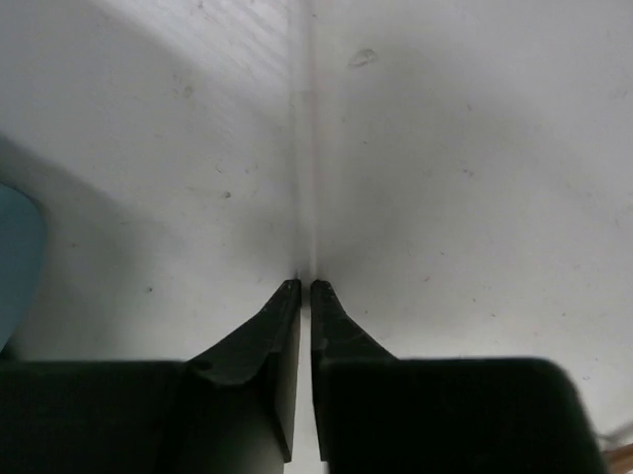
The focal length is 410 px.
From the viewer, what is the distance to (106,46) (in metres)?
0.111

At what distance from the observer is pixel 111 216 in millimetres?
146

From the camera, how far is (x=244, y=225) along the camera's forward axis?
13.9 cm

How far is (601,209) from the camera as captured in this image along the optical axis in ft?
0.375

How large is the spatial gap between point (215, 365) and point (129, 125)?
8.5cm

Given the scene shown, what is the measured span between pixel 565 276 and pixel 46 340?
0.753 feet

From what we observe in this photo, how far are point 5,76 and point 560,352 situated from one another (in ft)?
0.682

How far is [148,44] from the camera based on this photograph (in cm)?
10.9

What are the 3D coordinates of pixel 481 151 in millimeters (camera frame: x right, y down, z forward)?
(45, -24, 111)

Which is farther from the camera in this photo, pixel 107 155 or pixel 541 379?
pixel 107 155

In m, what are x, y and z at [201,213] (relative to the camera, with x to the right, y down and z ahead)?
(-0.039, -0.008, 0.139)

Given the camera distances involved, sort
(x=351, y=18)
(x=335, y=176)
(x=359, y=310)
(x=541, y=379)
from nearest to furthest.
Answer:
(x=541, y=379)
(x=351, y=18)
(x=335, y=176)
(x=359, y=310)

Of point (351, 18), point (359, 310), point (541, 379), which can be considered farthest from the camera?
point (359, 310)

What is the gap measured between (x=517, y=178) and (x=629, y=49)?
0.037 meters

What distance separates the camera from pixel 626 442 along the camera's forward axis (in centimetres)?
17.4

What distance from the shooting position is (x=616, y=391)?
0.514 feet

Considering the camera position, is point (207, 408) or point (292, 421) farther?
point (292, 421)

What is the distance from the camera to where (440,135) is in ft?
0.362

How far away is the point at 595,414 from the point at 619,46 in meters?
0.149

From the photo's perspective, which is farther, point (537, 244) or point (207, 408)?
point (537, 244)

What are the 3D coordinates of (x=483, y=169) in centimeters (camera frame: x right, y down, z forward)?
(4.7, -1.9, 11.4)

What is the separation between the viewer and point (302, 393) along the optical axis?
0.043 m

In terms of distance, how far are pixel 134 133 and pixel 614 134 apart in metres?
0.135
